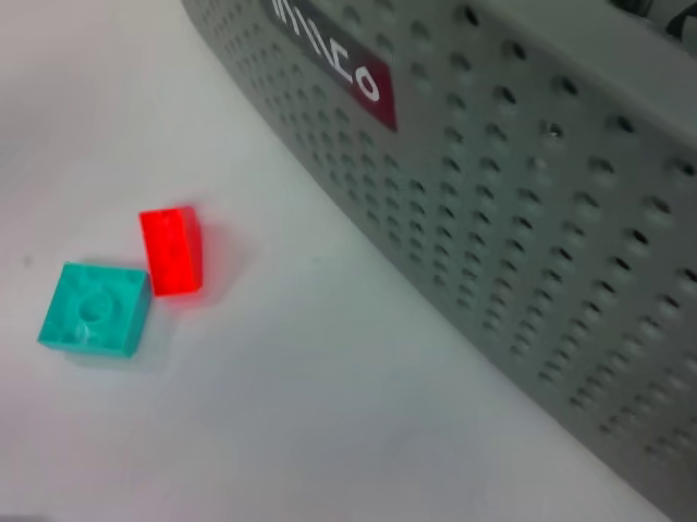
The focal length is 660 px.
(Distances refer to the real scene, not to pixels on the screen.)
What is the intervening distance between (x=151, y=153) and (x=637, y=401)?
21.1cm

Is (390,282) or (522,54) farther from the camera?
(390,282)

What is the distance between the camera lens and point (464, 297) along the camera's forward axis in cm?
19.0

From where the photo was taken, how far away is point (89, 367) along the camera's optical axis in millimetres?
238

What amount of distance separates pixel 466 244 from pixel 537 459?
0.087 meters

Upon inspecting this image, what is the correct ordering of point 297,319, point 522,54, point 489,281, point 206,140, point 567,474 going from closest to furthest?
point 522,54 < point 489,281 < point 567,474 < point 297,319 < point 206,140

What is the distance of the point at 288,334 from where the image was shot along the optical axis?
9.30 inches

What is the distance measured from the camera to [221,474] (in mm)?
217

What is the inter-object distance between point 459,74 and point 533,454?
0.141 m

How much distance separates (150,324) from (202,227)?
0.043 meters

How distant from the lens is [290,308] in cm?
24.1

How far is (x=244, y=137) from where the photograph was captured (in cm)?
27.6

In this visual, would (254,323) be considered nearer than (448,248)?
No

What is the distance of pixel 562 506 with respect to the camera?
0.203 m

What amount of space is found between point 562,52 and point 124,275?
0.193 meters

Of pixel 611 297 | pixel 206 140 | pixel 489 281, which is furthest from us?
pixel 206 140

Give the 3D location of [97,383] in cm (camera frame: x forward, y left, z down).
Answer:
(23.5, 9.1, 4.2)

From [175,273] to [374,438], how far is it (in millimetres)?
91

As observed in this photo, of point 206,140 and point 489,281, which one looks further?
point 206,140

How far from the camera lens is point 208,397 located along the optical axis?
22.9 cm

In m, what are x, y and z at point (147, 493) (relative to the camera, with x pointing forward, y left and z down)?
(0.216, 0.067, 0.074)

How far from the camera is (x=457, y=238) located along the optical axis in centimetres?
16.4

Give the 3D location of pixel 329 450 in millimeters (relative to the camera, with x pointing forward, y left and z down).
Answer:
(217, 8, 61)
